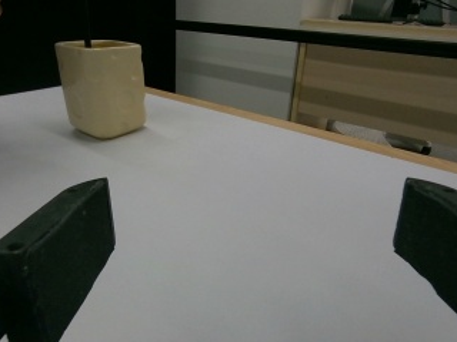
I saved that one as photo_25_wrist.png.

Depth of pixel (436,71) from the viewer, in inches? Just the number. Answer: 46.0
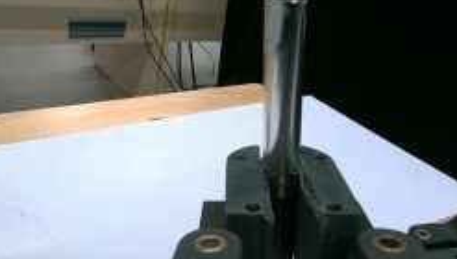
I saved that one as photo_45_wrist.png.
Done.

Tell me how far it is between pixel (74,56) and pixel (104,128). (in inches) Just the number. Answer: 76.0
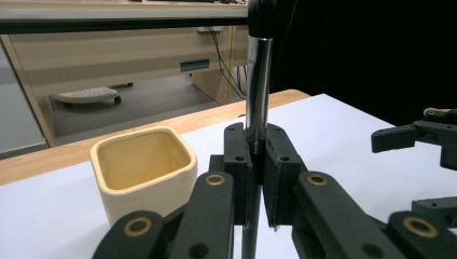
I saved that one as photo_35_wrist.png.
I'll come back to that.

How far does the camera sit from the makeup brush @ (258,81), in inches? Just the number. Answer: 3.3
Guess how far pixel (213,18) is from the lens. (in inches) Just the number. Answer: 44.3
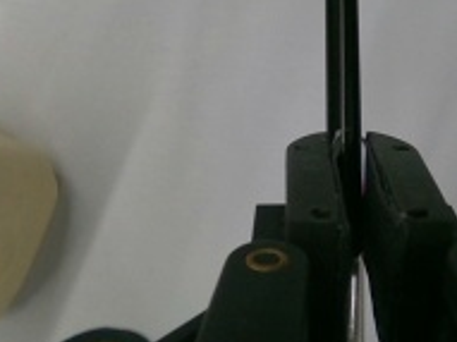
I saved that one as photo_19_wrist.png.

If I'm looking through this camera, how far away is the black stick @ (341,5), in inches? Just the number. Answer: 3.6
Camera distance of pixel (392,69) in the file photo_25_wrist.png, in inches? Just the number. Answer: 49.2
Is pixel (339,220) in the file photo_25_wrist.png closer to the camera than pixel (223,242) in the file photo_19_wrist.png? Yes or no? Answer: No
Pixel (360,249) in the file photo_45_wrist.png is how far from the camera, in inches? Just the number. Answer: 2.7
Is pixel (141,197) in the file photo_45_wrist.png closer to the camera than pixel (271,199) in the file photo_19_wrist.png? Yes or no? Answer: No
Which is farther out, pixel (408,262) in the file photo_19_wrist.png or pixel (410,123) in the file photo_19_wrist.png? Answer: pixel (410,123) in the file photo_19_wrist.png
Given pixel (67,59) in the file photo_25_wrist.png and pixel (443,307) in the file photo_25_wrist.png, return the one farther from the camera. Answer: pixel (67,59) in the file photo_25_wrist.png
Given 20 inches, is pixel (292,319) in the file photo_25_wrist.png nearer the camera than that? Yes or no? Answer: Yes
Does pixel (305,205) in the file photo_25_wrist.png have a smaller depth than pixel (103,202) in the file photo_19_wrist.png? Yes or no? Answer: No
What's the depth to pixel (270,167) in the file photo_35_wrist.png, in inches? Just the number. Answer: 3.4
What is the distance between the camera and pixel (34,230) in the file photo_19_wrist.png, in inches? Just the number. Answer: 9.0
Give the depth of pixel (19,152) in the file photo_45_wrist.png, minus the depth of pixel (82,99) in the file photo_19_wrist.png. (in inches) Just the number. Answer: 4.5
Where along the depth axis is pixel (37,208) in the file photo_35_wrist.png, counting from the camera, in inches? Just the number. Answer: 11.1
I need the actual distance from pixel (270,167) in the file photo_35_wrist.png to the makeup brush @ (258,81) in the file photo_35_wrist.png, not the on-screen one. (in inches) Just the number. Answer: 1.3
